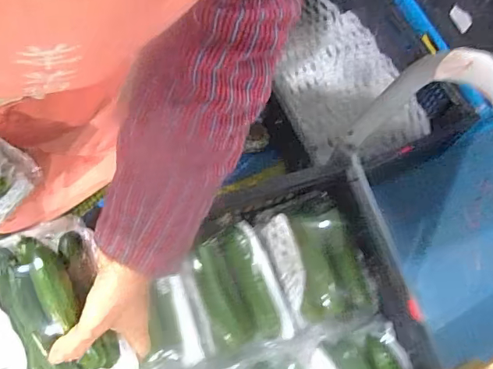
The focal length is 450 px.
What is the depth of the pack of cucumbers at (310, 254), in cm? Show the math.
Edge pixels: (295, 204), (345, 321)
True size ~ 16.2 cm
Size in the image = sqrt((345 - 295)**2 + (321 - 204)**2) = 127 px
Distance from the camera = focal length * true size / size in the image = 450 * 16.2 / 127 = 57.4 cm
